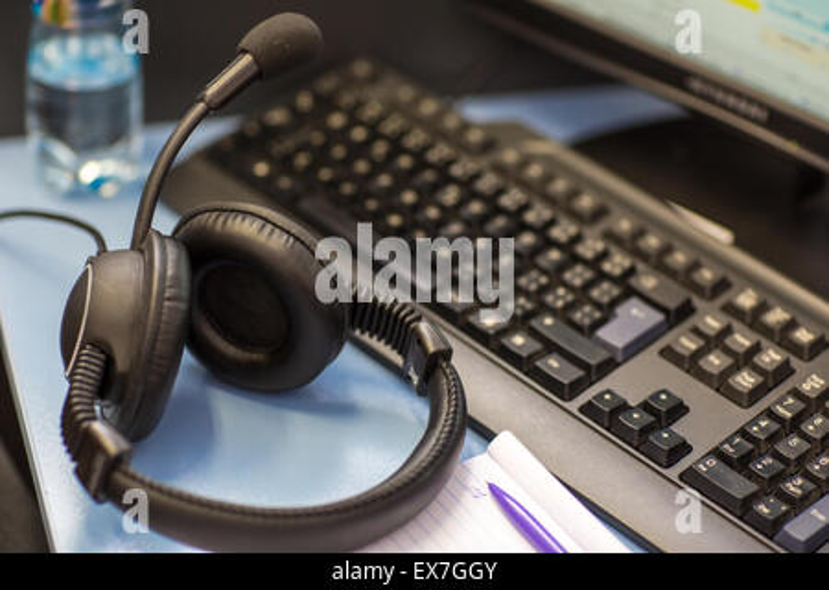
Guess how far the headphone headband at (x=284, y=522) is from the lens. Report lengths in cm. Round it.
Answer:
65 centimetres
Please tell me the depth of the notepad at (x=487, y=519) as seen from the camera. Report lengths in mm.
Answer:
715 millimetres
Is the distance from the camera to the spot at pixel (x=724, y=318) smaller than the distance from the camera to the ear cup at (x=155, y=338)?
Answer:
no
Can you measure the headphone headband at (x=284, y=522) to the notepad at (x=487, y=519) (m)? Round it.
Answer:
0.10 metres
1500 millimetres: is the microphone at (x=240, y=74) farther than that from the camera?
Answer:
no
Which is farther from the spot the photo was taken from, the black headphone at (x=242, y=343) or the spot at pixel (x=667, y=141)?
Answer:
the spot at pixel (x=667, y=141)
